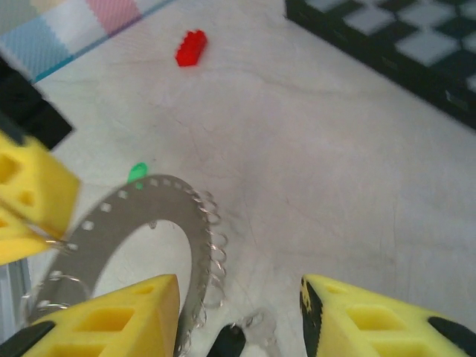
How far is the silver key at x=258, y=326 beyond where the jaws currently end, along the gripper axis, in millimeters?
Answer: Approx. 81 millimeters
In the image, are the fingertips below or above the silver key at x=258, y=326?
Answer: Above
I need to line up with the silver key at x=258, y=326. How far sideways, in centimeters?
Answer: 1.6 centimeters to the right
